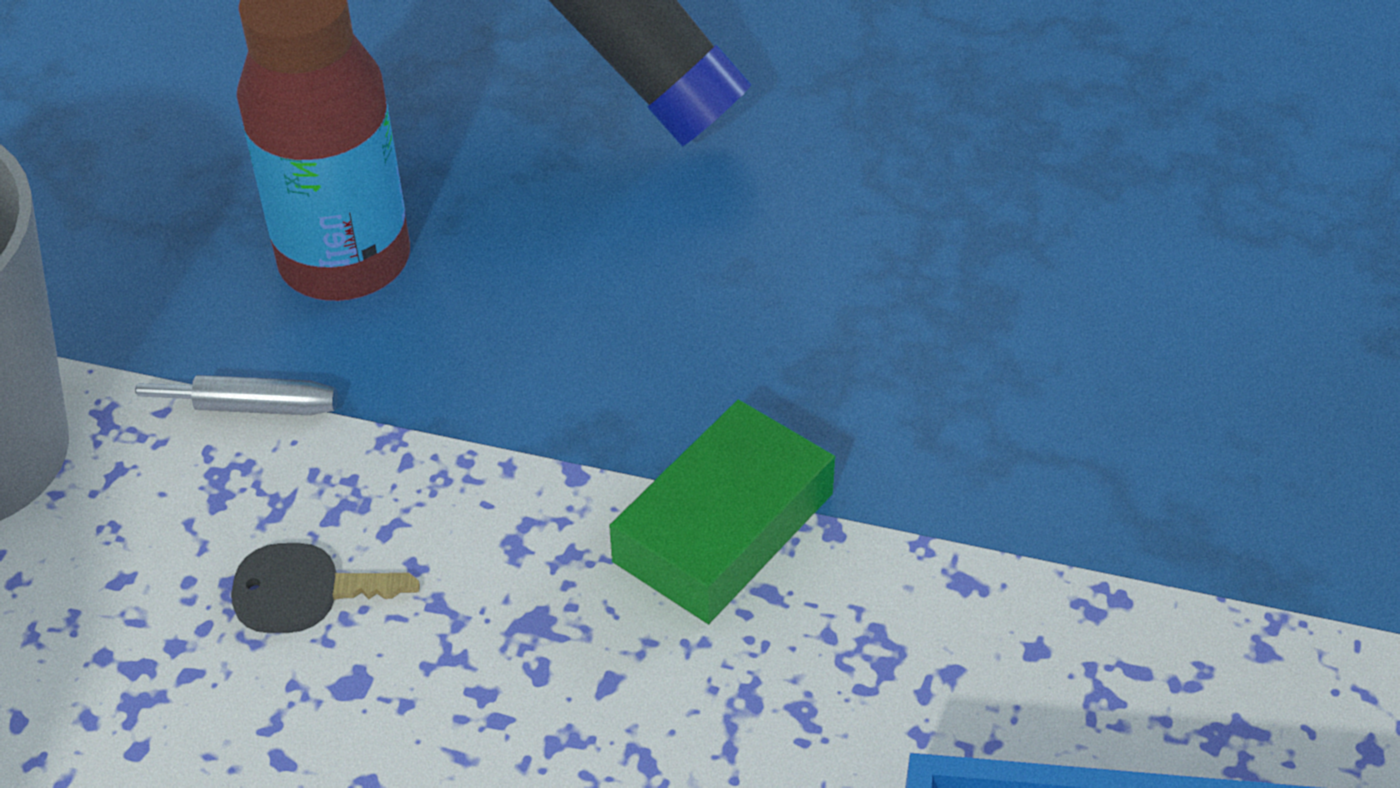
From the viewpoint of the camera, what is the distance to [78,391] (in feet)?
1.965

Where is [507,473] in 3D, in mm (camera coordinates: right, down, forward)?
(-55, 23, 577)

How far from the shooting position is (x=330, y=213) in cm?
59.6

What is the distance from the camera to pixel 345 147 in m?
0.580

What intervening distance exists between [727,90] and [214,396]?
0.608 ft

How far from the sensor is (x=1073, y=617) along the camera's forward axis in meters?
0.542

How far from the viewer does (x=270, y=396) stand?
1.919 ft

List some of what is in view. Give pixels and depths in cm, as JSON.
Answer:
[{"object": "bottle", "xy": [321, 149], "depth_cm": 57.7}, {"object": "key", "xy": [302, 587], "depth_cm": 54.7}]

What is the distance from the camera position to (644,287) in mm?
626

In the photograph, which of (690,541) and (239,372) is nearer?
(690,541)

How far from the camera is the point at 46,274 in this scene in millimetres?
632

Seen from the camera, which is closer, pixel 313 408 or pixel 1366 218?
pixel 313 408

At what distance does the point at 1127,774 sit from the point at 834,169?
0.837ft

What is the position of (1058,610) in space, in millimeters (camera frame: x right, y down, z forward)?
(97, 58, 544)

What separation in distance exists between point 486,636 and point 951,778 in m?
0.137

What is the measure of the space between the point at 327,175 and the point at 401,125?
0.096m

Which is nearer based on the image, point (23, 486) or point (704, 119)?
point (23, 486)

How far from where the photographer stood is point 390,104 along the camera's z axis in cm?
68.4
